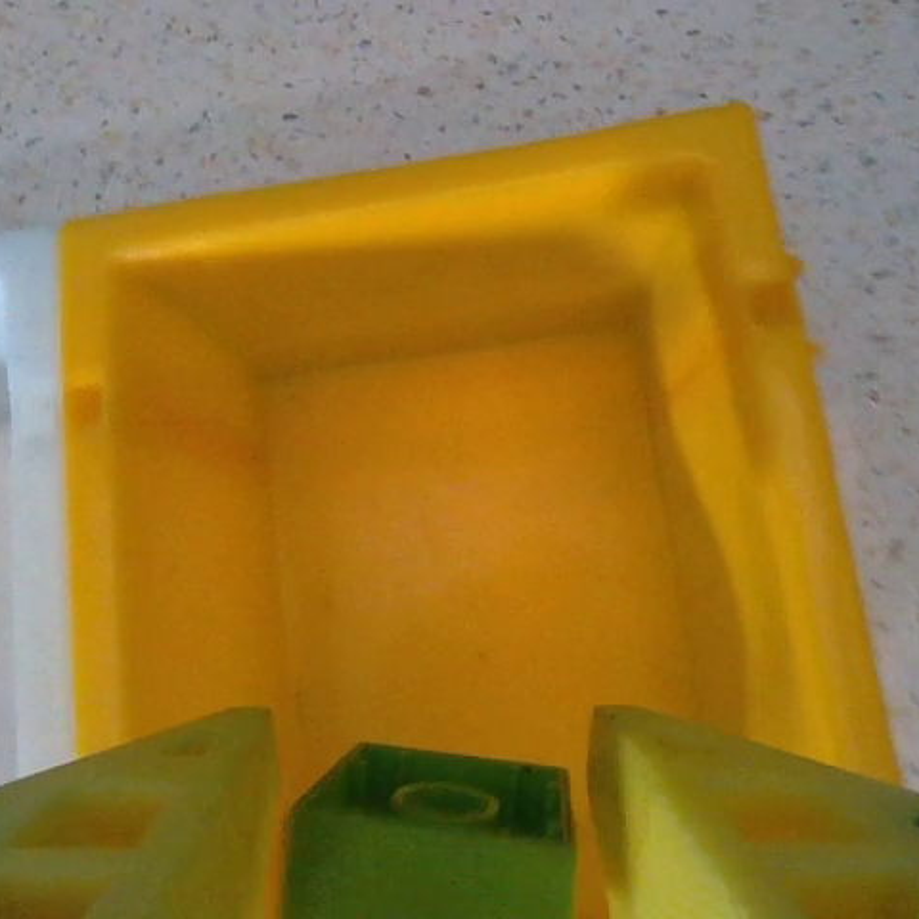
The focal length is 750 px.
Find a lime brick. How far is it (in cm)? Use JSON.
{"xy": [427, 833], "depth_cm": 8.7}
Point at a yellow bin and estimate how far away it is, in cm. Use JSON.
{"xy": [92, 479], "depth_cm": 12.4}
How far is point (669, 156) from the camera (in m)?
0.12
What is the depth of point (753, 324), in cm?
11.5
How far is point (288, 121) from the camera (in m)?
0.22
